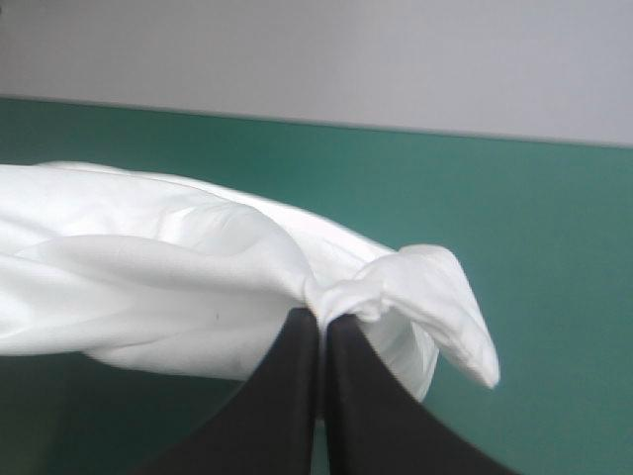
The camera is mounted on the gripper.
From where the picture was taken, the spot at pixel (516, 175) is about 470 mm away.
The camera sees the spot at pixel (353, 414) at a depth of 74 mm.
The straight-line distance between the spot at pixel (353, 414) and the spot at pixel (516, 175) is 443 mm.
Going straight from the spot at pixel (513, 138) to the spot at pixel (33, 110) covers 533 mm.
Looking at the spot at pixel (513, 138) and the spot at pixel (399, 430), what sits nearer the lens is the spot at pixel (399, 430).
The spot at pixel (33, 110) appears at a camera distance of 572 mm.
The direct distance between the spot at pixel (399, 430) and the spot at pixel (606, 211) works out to 448 mm.
